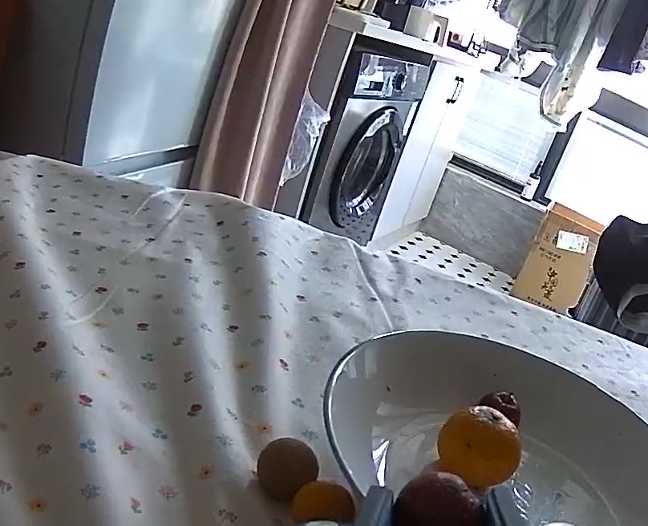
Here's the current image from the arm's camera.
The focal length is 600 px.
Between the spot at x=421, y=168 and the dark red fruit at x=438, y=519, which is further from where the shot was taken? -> Farther: the spot at x=421, y=168
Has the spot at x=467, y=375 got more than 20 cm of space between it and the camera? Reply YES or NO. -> YES
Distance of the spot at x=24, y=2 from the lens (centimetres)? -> That's 91.2 cm.
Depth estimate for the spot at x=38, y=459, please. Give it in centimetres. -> I'd say 21.6 cm.
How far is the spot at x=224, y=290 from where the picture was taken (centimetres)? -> I'd say 38.8 cm.
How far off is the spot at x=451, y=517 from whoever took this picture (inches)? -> The spot at x=451, y=517 sits about 4.7 in away.
